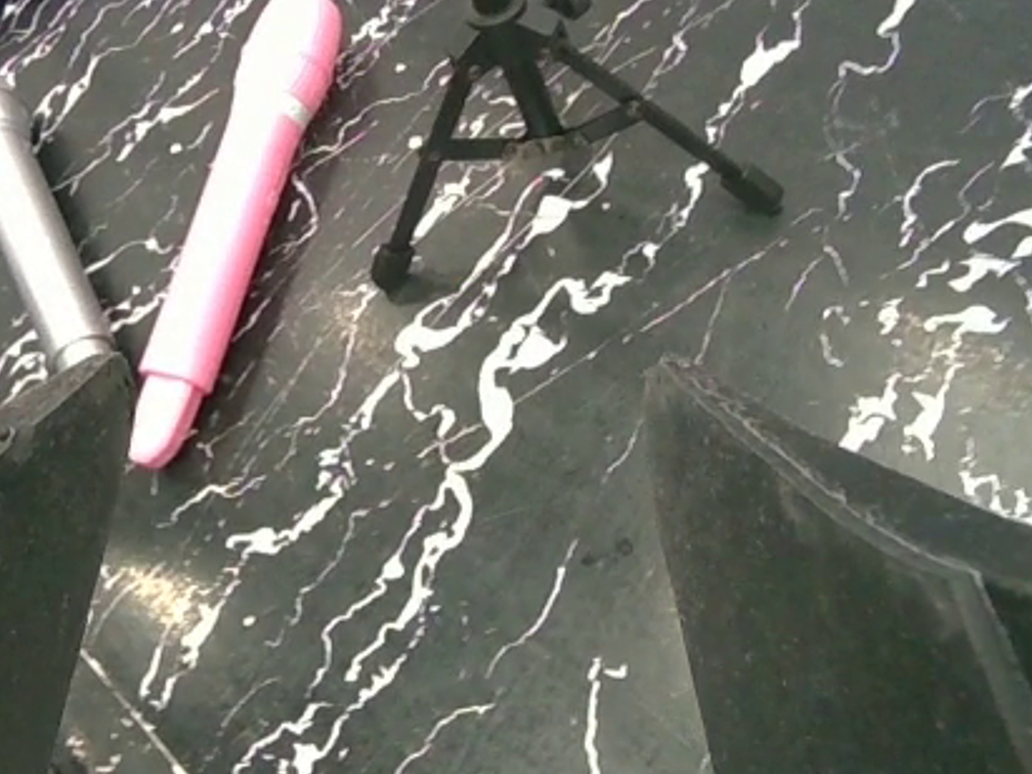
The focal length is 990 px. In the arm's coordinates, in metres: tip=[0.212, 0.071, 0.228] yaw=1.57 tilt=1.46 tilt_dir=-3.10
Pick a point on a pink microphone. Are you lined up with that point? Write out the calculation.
Pink microphone: pixel (287, 59)
Going straight down, the gripper lands at: (622, 654)
Error right in the picture ≈ -0.116 m
Error up in the picture ≈ 0.264 m
Picture right, in the arm's axes = (cos(yaw), sin(yaw)) = (cos(1.57), sin(1.57)) = (0.001, 1.000)
Picture up, in the arm's axes = (-sin(yaw), cos(yaw)) = (-1.000, 0.001)
Move = error right * picture right + error up * picture up = -0.116 * (0.001, 1.000) + 0.264 * (-1.000, 0.001) = (-0.264, -0.116) m
Goal = tip + move = (0.212, 0.071) + (-0.264, -0.116) = (-0.052, -0.045) m
Distance to move = sqrt((-0.264)^2 + (-0.116)^2) = 0.288 m
Lined up (within 0.02 m)? 0.288 >= 0.02, so no
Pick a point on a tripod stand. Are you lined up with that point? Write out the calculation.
Tripod stand: pixel (523, 33)
Going straight down, the gripper lands at: (622, 654)
Error right in the picture ≈ 0.005 m (measured in the arm's xy plane; from this camera angle, the point appears left of the landing spot)
Error up in the picture ≈ 0.187 m
Picture right, in the arm's axes = (cos(yaw), sin(yaw)) = (cos(1.57), sin(1.57)) = (0.001, 1.000)
Picture up, in the arm's axes = (-sin(yaw), cos(yaw)) = (-1.000, 0.001)
Move = error right * picture right + error up * picture up = 0.005 * (0.001, 1.000) + 0.187 * (-1.000, 0.001) = (-0.187, 0.005) m
Goal = tip + move = (0.212, 0.071) + (-0.187, 0.005) = (0.025, 0.076) m
Distance to move = sqrt((-0.187)^2 + 0.005^2) = 0.187 m
Lined up (within 0.02 m)? 0.187 >= 0.02, so no
